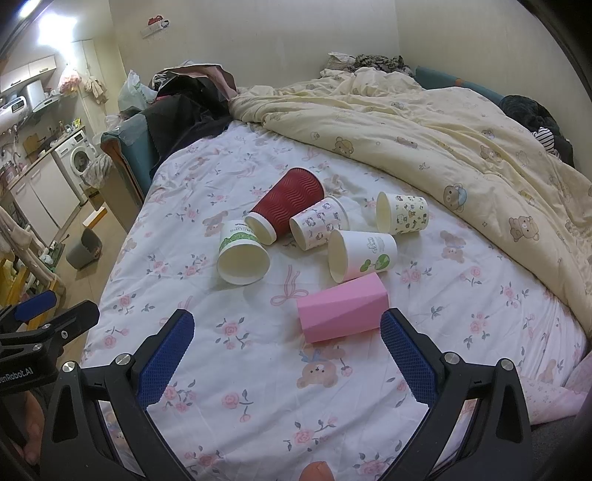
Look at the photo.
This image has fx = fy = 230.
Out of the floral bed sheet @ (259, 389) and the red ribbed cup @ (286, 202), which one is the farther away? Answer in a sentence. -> Looking at the floral bed sheet @ (259, 389) and the red ribbed cup @ (286, 202), the one further back is the red ribbed cup.
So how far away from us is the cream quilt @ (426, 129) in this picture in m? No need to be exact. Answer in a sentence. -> The cream quilt @ (426, 129) is at a depth of 0.48 m.
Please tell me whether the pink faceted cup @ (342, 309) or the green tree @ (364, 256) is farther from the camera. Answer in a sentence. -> When the pink faceted cup @ (342, 309) and the green tree @ (364, 256) are compared by camera distance, the farther is the green tree.
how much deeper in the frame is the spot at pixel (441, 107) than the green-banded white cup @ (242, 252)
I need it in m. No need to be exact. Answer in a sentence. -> Measured from the camera, the spot at pixel (441, 107) sits behind the green-banded white cup @ (242, 252) by 0.27 m.
